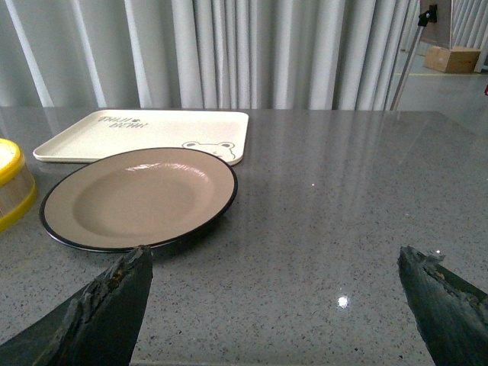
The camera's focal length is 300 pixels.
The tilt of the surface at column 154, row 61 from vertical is 1°.
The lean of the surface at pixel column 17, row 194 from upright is 0°.
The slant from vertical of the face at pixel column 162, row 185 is 82°.
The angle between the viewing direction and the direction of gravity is 60°.
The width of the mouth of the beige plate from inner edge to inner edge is 20.1 centimeters.
